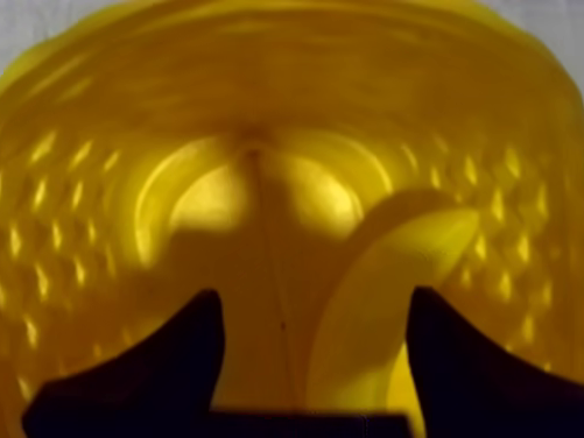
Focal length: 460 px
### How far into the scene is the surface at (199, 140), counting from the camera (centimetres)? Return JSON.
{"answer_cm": 19.2}

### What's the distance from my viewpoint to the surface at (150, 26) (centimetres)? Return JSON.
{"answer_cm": 10.4}

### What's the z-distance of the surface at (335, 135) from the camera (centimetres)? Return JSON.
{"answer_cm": 19.7}

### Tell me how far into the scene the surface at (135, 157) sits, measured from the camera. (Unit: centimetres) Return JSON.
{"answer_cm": 18.2}

